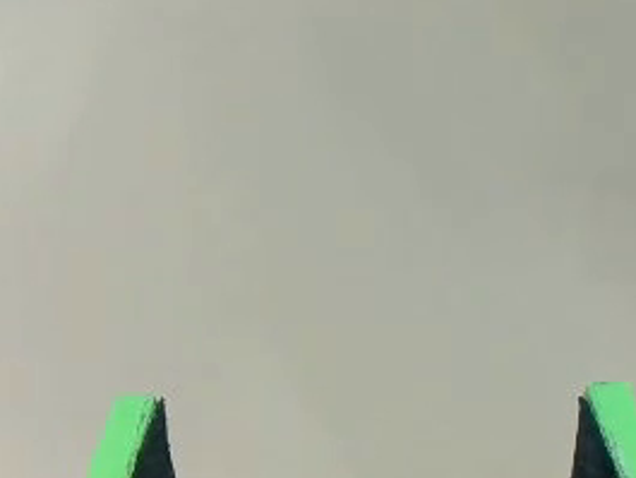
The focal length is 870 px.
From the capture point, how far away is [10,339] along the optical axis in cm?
34.0

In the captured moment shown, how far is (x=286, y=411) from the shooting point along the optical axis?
32.0cm

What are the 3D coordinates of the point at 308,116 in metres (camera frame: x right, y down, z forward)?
(-0.005, -0.055, 0.389)

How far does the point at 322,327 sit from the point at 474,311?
0.06 m

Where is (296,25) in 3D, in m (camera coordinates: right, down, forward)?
(-0.011, -0.104, 0.419)

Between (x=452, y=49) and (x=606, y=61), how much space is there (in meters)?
0.08

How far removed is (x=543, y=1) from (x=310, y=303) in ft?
0.67

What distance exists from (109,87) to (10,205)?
7.5 centimetres

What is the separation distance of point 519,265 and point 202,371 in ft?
0.43

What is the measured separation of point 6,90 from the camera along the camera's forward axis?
0.41m

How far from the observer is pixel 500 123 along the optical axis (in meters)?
0.38

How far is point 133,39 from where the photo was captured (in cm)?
42.0

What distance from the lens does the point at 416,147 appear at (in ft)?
1.24

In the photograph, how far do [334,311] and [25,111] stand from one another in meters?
0.18

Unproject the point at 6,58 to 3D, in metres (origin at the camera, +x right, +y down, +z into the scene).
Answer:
(-0.160, -0.090, 0.420)

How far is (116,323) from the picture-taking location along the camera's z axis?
342mm

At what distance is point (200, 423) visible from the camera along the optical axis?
0.32 metres

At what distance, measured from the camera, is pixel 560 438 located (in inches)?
12.12
